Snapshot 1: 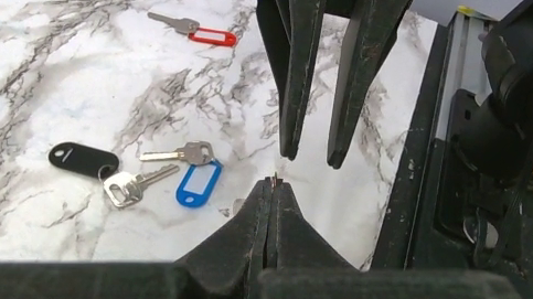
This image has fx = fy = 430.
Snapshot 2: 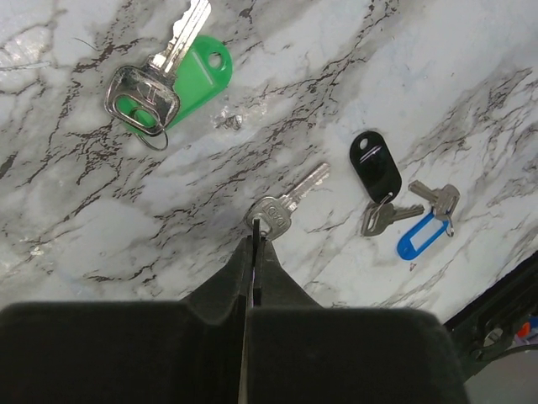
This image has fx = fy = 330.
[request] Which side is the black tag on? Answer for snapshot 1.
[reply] Left.
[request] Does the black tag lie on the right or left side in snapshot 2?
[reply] Right.
